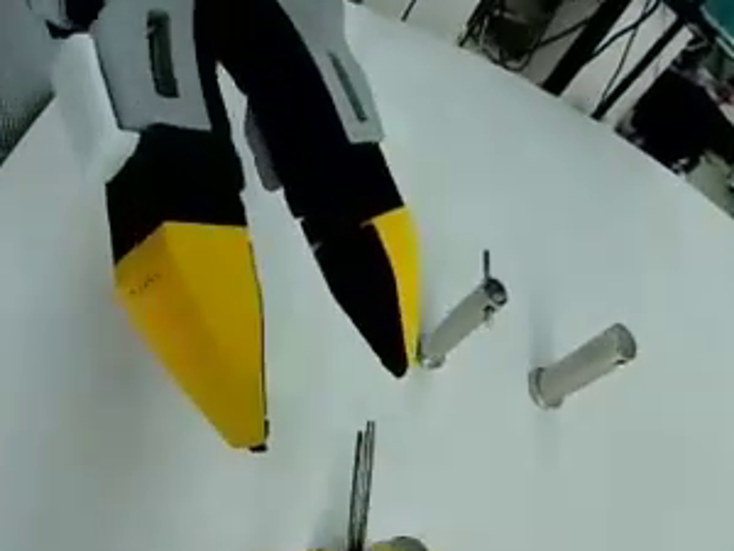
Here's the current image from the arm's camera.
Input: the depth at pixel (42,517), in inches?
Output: Maybe 5.9 in.
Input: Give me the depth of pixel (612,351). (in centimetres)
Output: 22.9 cm.
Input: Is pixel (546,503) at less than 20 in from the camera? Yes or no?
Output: yes
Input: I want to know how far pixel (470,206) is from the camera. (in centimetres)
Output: Looks like 33.8 cm.
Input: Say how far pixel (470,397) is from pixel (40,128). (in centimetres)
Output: Just about 27.9 cm.
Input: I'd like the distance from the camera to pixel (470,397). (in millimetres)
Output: The depth is 256 mm.
